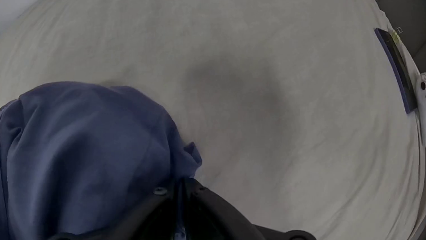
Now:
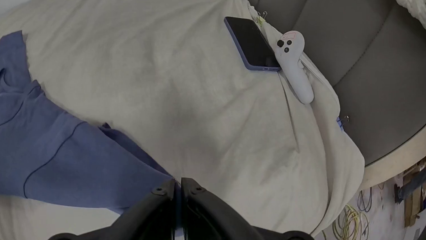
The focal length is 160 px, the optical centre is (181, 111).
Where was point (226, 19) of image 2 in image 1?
[378, 33]
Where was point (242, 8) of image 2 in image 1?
[375, 12]
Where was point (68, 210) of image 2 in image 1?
out of view
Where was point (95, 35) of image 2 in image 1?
[271, 47]
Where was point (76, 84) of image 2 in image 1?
[303, 187]
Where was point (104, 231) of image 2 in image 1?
on the gripper
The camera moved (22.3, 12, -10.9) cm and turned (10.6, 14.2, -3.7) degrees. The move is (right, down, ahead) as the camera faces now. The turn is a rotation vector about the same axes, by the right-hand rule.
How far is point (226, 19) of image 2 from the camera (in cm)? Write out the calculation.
Match in image 1: (378, 33)
Lens distortion: too large to triangulate
Depth by eye ≈ 31.7 cm
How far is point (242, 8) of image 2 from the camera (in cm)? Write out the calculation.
Match in image 1: (375, 12)
Lens distortion: too large to triangulate
Depth by eye ≈ 34.8 cm
